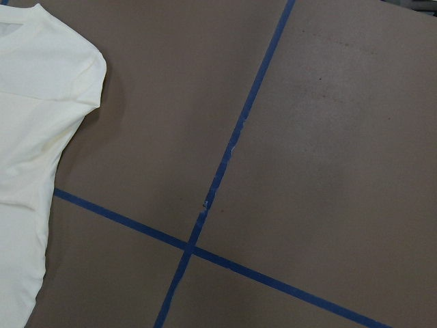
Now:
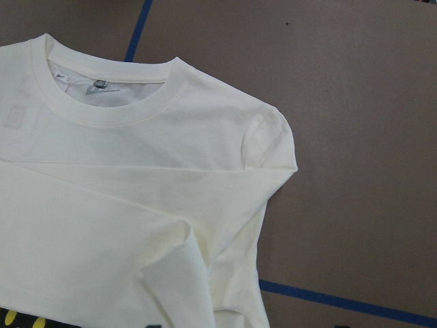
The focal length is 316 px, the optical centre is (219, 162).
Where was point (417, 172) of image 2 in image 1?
[209, 123]
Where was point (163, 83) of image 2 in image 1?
[22, 25]
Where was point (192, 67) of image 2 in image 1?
[47, 13]
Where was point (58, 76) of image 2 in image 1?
out of view
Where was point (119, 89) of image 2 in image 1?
out of view
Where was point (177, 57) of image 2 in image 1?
[38, 4]
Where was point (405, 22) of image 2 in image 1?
out of view
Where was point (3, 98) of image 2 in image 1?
out of view
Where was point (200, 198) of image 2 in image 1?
[28, 120]
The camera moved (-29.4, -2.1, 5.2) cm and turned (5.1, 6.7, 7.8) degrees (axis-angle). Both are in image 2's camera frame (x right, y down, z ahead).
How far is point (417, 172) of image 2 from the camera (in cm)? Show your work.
Same point in image 1: (209, 123)
Lens distortion: small
With the camera's turn undone = (209, 123) rotated by (-5.1, -6.7, -7.8) degrees = (169, 155)
Parallax in x = 169 - 417 = -248 px
Pixels from centre = 169 - 219 = -50 px
Depth = (focal length * move right - pixels from centre * move ahead) / parallax = (316 * (-29.4) - (-50) * 5.2) / (-248) = (-9290.4 - (-260)) / (-248) = -9030.4 / (-248) = 36.4 cm
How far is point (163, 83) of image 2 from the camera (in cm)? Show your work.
Same point in image 1: (22, 25)
Lens distortion: small
With the camera's turn undone = (22, 25) rotated by (-5.1, -6.7, -7.8) degrees = (-42, 79)
Parallax in x = -42 - 163 = -205 px
Pixels from centre = -42 - 219 = -261 px
Depth = (focal length * move right - pixels from centre * move ahead) / parallax = (316 * (-29.4) - (-261) * 5.2) / (-205) = (-9290.4 - (-1357.2)) / (-205) = -7933.2 / (-205) = 38.7 cm
